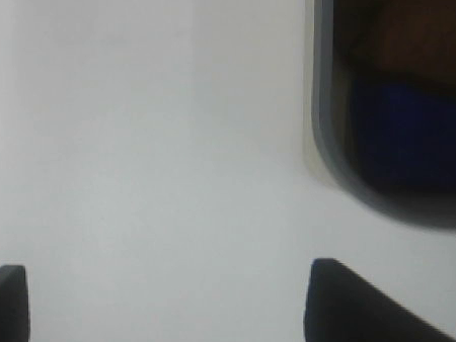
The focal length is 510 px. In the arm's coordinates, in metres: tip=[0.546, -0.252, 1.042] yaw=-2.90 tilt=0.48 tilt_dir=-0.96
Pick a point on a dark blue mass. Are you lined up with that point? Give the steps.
Dark blue mass: pixel (416, 140)
Where the gripper would land: (222, 236)
Gap right in the picture ≈ 0.140 m
Gap up in the picture ≈ 0.073 m
Picture right, in the arm's axes = (cos(yaw), sin(yaw)) = (cos(-2.90), sin(-2.90)) = (-0.971, -0.239)
Picture up, in the arm's axes = (-sin(yaw), cos(yaw)) = (0.239, -0.971)
Move = gap right × picture right + gap up × picture up = 0.140 × (-0.971, -0.239) + 0.073 × (0.239, -0.971) = (-0.118, -0.104) m
Goal = tip + move = (0.546, -0.252) + (-0.118, -0.104) = (0.428, -0.356) m
Length of the move = √((-0.118)² + (-0.104)²) = 0.157 m
Lined up (within 0.02 m)? 0.157 ≥ 0.02, so no
